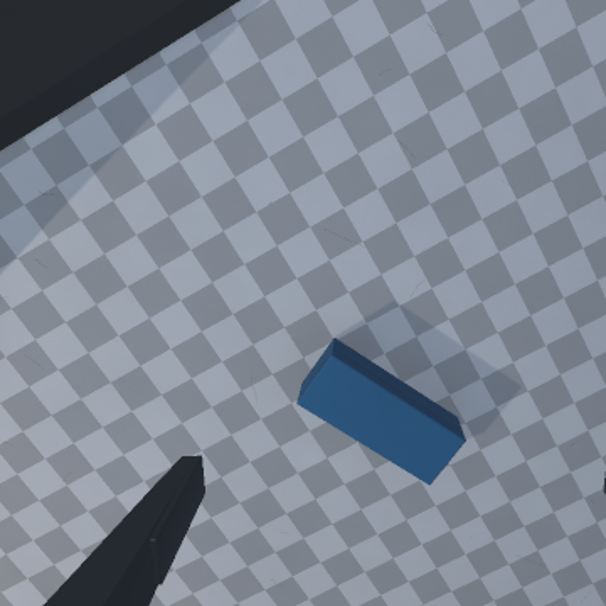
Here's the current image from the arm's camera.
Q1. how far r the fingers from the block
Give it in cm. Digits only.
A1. 12.3

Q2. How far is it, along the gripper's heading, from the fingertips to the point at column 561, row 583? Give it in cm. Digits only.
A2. 14.4

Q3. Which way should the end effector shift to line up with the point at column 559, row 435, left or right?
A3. right

